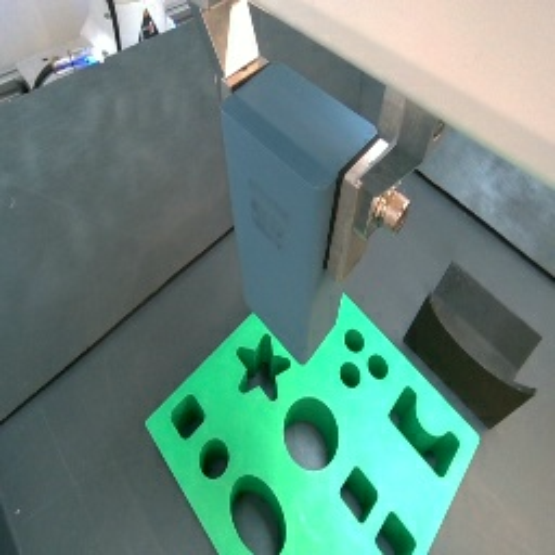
the green board located at <326, 445> vs the grey-blue block located at <289, 207> nearer camera ... the grey-blue block
depth order the spot at pixel <395, 386> vs the spot at pixel <549, 345> - farther ... the spot at pixel <549, 345>
the spot at pixel <352, 222> z-depth ... 4.6 in
the spot at pixel <35, 484> depth from viewpoint ... 13.0 in
the spot at pixel <81, 204> depth (from camera) ... 14.1 in
the spot at pixel <133, 449> depth ... 13.9 in
